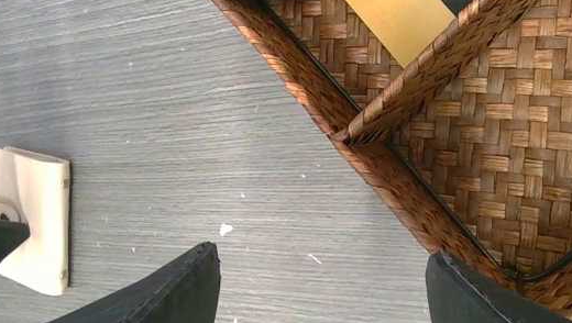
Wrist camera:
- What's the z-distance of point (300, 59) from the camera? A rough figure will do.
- 0.25 m.
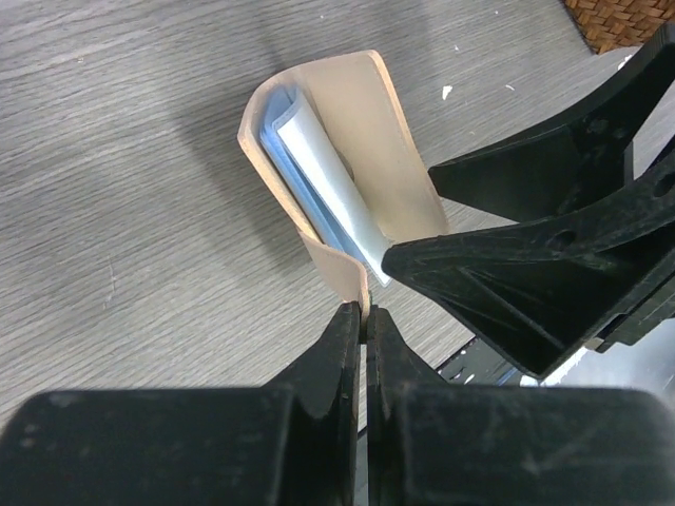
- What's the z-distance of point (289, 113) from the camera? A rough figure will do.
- 0.18 m.
